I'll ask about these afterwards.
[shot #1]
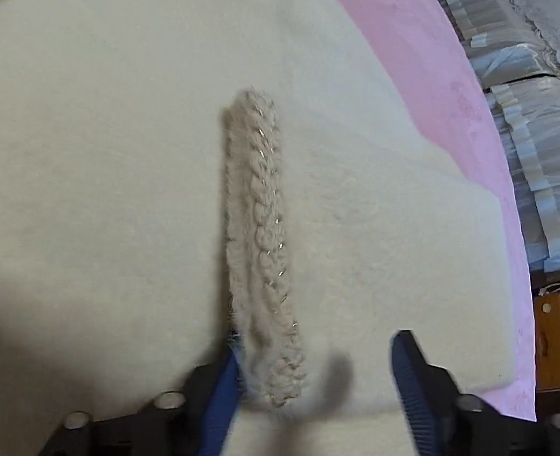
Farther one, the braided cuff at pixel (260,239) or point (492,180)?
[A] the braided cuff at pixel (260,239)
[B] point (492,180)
B
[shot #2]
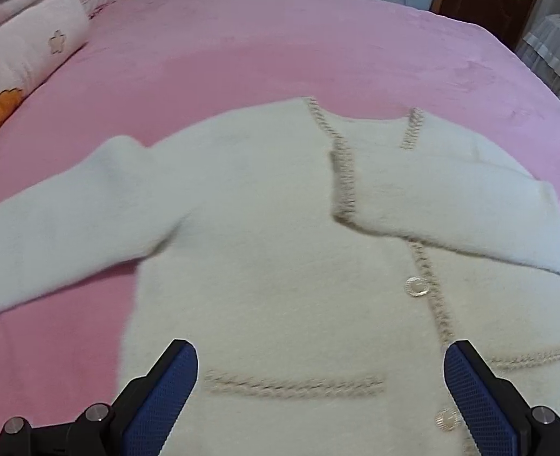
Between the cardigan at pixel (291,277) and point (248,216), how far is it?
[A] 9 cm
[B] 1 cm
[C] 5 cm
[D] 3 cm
A
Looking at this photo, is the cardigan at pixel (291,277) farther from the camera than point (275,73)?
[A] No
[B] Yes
A
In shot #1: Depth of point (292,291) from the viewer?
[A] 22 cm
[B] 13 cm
B
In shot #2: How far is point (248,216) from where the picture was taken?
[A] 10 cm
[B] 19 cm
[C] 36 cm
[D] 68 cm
C
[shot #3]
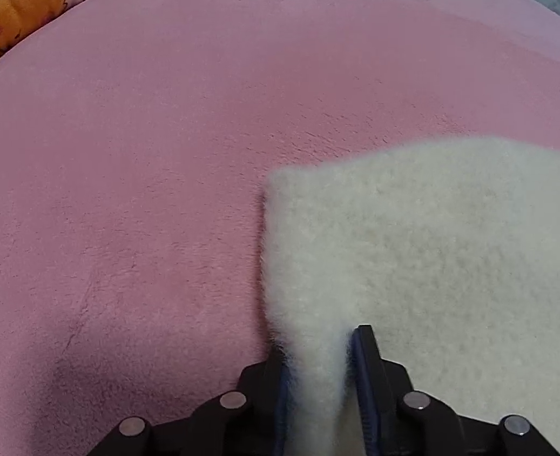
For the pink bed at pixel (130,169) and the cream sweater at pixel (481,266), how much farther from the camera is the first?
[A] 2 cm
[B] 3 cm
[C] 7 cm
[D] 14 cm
B
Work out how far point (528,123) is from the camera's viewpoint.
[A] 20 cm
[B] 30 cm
A
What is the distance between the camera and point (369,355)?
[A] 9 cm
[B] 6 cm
A
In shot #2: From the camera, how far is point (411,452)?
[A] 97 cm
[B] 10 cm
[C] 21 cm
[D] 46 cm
C
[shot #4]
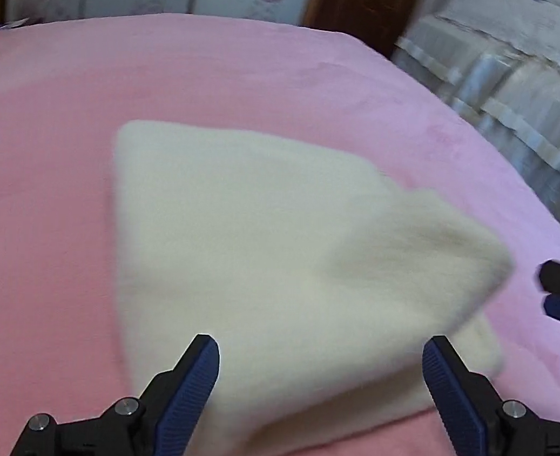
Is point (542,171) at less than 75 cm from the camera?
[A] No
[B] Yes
A
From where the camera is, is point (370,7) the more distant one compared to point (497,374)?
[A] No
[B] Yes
B
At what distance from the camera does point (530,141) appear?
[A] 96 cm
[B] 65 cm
A
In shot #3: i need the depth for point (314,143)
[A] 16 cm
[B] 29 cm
A
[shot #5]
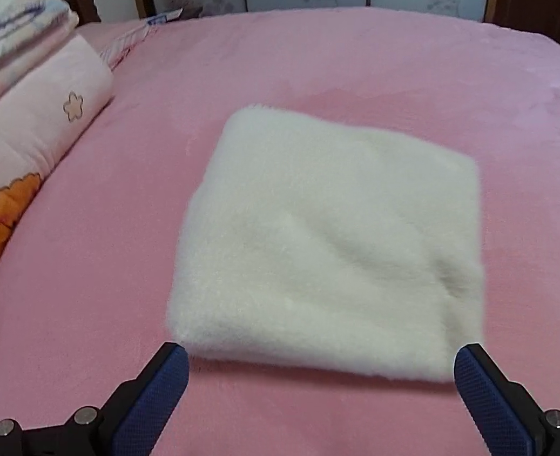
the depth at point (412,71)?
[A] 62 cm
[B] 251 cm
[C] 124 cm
A
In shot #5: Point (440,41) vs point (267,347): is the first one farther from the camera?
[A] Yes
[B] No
A
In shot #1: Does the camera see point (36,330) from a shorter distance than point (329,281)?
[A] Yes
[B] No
A
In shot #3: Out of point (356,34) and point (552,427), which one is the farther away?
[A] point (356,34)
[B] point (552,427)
A
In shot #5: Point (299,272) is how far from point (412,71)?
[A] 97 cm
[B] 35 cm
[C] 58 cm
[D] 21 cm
C
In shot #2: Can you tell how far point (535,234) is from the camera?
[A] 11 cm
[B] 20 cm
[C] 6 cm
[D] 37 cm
D
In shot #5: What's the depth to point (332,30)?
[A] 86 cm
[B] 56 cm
A
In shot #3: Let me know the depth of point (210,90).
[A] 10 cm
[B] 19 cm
B
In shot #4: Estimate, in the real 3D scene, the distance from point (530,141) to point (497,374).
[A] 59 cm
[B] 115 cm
B
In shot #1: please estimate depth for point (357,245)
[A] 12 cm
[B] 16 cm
B
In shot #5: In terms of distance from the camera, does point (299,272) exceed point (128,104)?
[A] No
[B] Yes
A
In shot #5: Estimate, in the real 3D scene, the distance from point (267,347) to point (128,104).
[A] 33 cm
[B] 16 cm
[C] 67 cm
C
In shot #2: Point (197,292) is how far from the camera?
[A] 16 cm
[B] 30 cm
B
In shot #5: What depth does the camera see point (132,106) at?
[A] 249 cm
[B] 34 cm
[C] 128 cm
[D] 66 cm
D
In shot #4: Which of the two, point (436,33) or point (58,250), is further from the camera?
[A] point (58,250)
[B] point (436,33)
B
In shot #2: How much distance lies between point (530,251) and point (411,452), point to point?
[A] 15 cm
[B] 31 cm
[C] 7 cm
B
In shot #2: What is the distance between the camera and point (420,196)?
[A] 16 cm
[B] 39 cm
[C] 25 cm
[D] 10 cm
B
